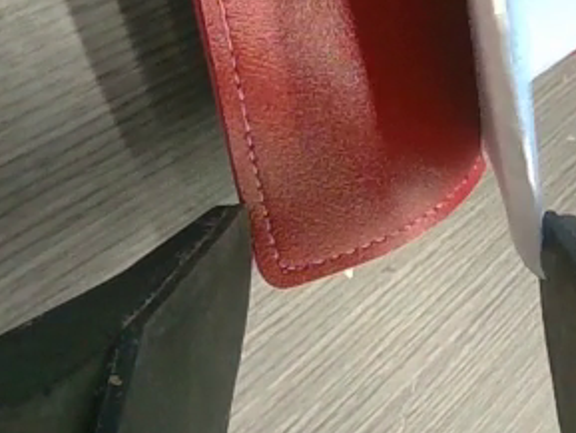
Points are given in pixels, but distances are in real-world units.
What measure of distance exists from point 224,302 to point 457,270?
0.390ft

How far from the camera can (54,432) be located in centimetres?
7.0

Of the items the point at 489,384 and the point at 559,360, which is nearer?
the point at 559,360

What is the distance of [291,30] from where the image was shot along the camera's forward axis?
0.14 meters

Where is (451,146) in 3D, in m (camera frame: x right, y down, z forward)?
(0.032, -0.014, 0.165)

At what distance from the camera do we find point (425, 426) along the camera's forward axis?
9.68 inches

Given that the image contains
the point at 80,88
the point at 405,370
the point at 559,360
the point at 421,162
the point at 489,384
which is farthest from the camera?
the point at 489,384

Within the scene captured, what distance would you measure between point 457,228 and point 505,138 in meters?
0.08

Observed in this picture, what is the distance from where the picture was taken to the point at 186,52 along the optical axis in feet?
0.51

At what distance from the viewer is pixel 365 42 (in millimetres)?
148

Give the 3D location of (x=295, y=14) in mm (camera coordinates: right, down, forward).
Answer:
(1, -33, 139)

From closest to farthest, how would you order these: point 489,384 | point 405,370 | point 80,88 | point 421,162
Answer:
1. point 80,88
2. point 421,162
3. point 405,370
4. point 489,384

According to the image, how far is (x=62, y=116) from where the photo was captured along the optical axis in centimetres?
14.2

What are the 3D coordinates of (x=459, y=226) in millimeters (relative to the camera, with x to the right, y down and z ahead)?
(46, 3, 230)

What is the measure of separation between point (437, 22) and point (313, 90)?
0.03 m

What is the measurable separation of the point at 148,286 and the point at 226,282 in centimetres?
2.3

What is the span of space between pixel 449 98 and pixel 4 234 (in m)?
0.08

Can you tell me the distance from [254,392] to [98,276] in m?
0.05

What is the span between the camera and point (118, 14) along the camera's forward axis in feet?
0.47

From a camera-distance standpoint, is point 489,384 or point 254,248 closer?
point 254,248

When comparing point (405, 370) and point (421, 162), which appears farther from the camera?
point (405, 370)

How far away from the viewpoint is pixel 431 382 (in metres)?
0.24

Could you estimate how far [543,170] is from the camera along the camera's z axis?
0.25m
